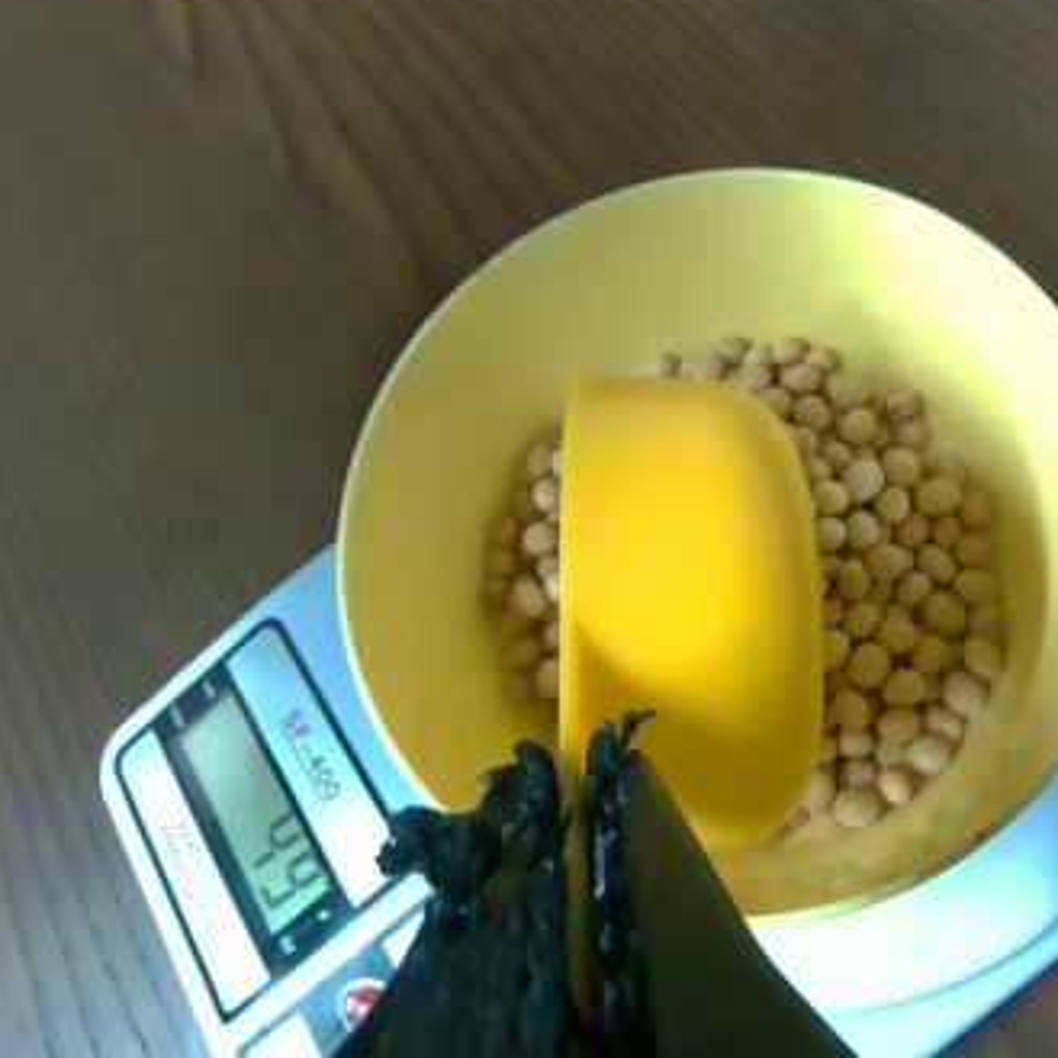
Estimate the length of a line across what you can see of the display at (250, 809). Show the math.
True span ≈ 5.0 cm
Edges: (204, 716), (302, 912)
Span in the image = √((302 - 204)² + (912 - 716)²) = 219 px
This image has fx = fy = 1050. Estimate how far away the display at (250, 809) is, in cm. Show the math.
Depth = focal length × true span / span in the image = 1050 × 5.0 / 219 = 24.0 cm
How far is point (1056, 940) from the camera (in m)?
0.173
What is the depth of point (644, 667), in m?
0.115
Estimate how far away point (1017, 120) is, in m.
0.260
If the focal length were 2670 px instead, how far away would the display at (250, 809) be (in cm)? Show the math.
Depth = focal length × true span / span in the image = 2670 × 5.0 / 219 = 61.0 cm
